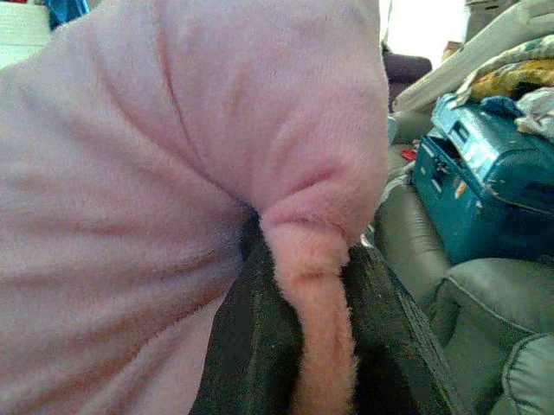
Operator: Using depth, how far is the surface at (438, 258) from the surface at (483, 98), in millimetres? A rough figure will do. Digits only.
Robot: 452
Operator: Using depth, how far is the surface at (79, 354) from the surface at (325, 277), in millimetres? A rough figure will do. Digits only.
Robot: 69
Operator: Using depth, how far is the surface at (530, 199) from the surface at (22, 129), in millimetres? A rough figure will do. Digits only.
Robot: 743
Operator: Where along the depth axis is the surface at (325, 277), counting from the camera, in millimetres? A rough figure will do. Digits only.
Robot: 61
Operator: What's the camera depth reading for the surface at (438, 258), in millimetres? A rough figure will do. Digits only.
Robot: 799
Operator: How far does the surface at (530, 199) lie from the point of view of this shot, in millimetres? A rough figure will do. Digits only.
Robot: 628
